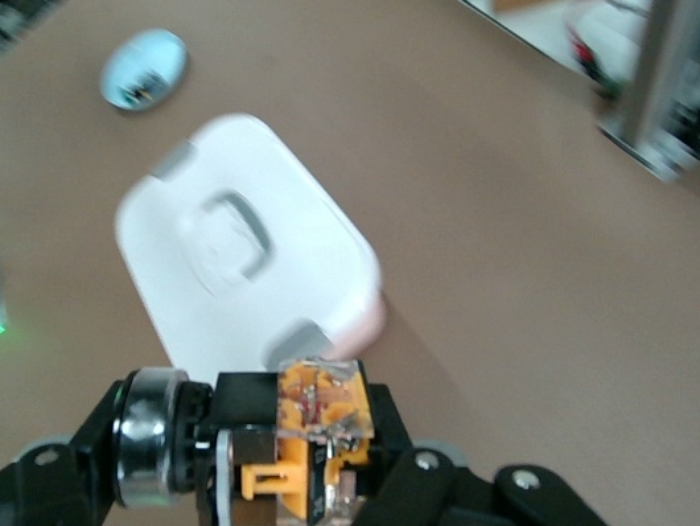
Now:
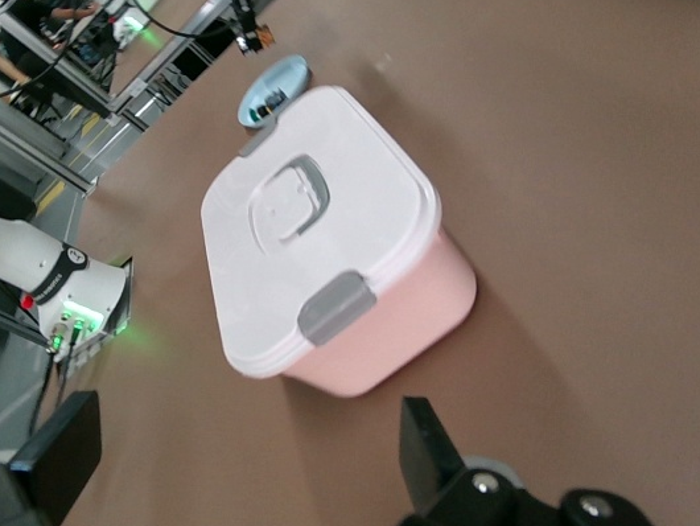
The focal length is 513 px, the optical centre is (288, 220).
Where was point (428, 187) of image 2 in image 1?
[367, 247]
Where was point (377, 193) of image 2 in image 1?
[320, 247]
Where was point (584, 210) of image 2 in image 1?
[458, 242]
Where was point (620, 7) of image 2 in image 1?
[477, 59]
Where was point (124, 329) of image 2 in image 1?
[1, 332]
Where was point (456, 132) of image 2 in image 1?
[348, 153]
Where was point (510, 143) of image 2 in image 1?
[396, 172]
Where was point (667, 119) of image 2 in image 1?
[514, 172]
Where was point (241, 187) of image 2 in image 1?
[164, 214]
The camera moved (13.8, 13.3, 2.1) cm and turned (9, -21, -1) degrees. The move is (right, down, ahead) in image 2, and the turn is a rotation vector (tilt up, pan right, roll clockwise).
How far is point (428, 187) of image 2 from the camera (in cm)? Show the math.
Same point in image 1: (367, 247)
Lens distortion: small
Without the rotation = (367, 247) rotated by (-9, 21, 1) degrees = (585, 343)
Parallax in x = 585 − 428 = 157 px
Pixels from centre = 585 − 288 = 297 px
Depth = (focal length × move right − pixels from centre × move ahead) ÷ parallax = (513 × 13.8 − 297 × 2.1) ÷ 157 = (7079.4 − 623.7) ÷ 157 = 6455.7 ÷ 157 = 41.1 cm
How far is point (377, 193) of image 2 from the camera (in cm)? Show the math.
Same point in image 1: (320, 247)
Lens distortion: small
Without the rotation = (320, 247) rotated by (-9, 21, 1) degrees = (525, 339)
Parallax in x = 525 − 377 = 148 px
Pixels from centre = 525 − 288 = 237 px
Depth = (focal length × move right − pixels from centre × move ahead) ÷ parallax = (513 × 13.8 − 237 × 2.1) ÷ 148 = (7079.4 − 497.7) ÷ 148 = 6581.7 ÷ 148 = 44.5 cm
